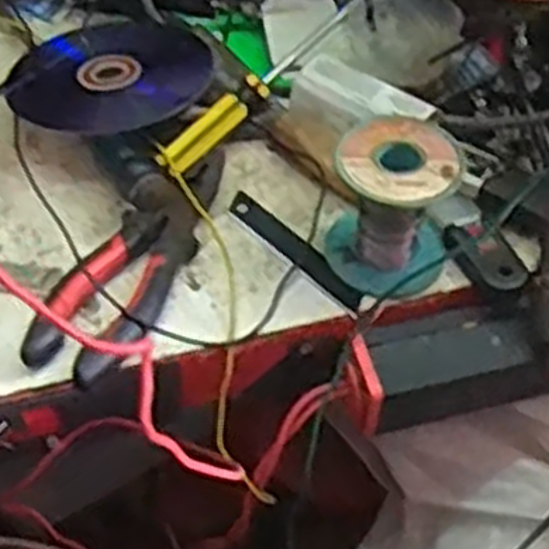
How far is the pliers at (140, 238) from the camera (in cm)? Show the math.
Opposite edges: (156, 162), (76, 385)
Physical span across the view ≈ 11.8 cm
Span in pixels = sqrt((156 - 76)^2 + (385 - 162)^2) = 237 px
Focal length ≈ 1030 px
Depth = focal length * physical span / span in pixels = 1030 * 11.8 / 237 = 51.3 cm
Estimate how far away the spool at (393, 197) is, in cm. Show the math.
Opposite edges: (393, 116), (393, 298)
Physical span across the view ≈ 9.0 cm
Span in pixels = 298 - 116 = 182 px
Depth = focal length * physical span / span in pixels = 1030 * 9.0 / 182 = 50.9 cm
